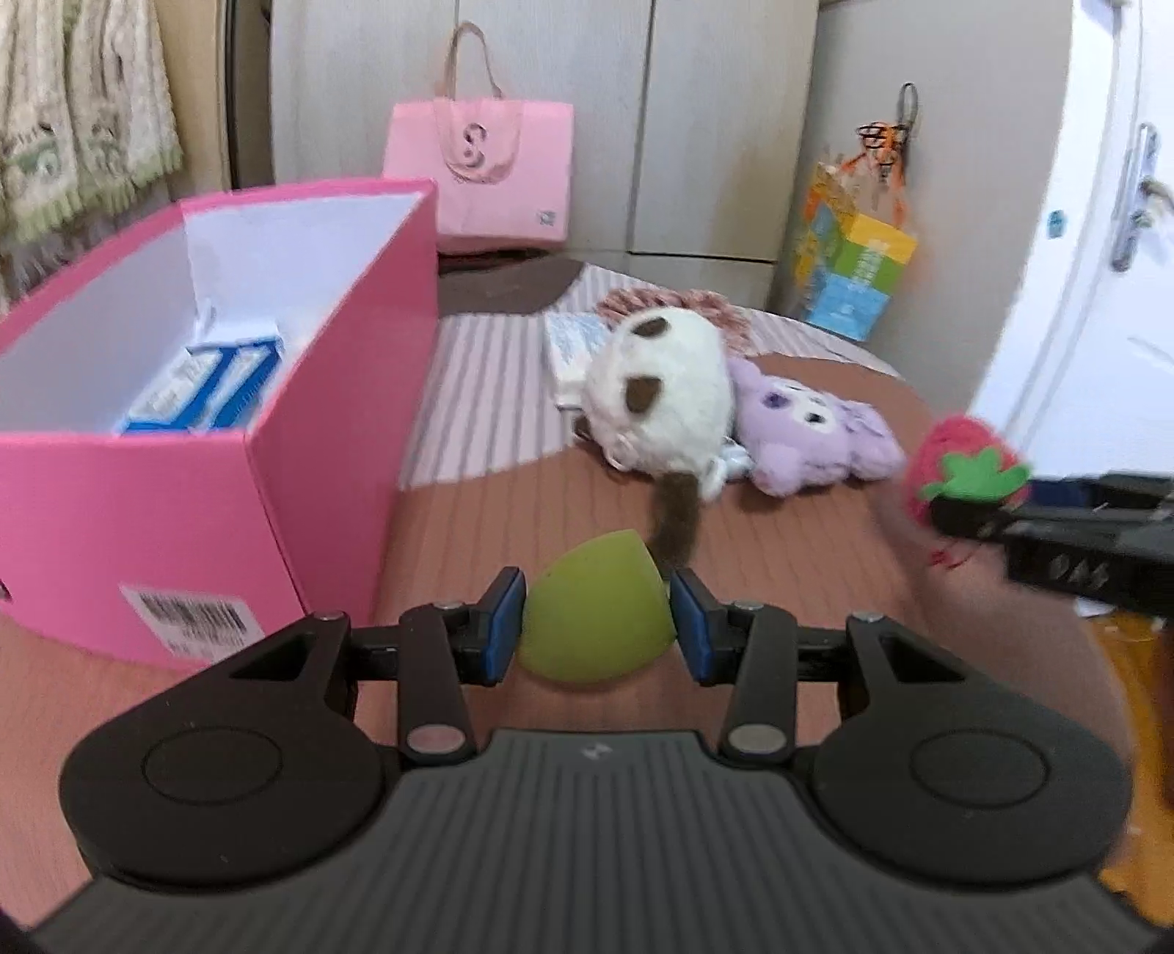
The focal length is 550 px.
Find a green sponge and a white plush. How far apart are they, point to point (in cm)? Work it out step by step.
Green sponge: pixel (596, 621), depth ≈ 14.2 cm
White plush: pixel (682, 432), depth ≈ 24.1 cm
Gap across the image ≈ 6.7 cm
Depth gap = 24.1 - 14.2 = 9.9 cm
Total distance = √(gap across the image² + depth gap²) = √(6.7² + 9.9²) = 12.0 cm
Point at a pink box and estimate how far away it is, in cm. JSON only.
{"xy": [136, 544], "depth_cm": 10.2}
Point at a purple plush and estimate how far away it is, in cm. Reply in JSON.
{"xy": [800, 435], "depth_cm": 24.8}
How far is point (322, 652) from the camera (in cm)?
7.8
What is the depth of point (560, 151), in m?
0.800
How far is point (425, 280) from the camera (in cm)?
29.7
